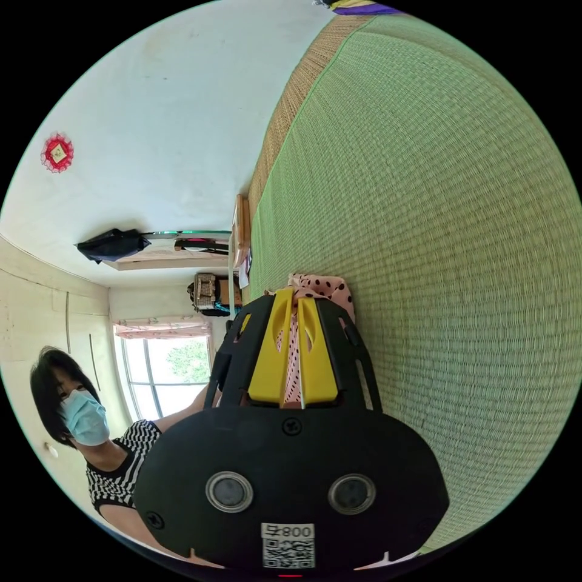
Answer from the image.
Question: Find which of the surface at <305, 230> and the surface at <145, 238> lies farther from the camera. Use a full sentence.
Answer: In this photo, of the surface at <305, 230> and the surface at <145, 238>, the more distant one is the surface at <145, 238>.

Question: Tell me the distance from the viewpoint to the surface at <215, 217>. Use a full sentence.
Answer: From the lens, the surface at <215, 217> is about 105.8cm away.

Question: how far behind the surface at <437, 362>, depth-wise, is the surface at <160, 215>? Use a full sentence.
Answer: The surface at <160, 215> is more remote from the camera than the surface at <437, 362> by 79.1cm.

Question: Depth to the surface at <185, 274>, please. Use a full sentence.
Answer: The estimated depth of the surface at <185, 274> from the camera is 221.9cm.

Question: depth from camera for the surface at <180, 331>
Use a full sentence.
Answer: The camera sees the surface at <180, 331> at a depth of 254.8cm.

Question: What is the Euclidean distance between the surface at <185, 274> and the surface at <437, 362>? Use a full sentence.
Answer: The surface at <185, 274> and the surface at <437, 362> are 274.8cm apart.

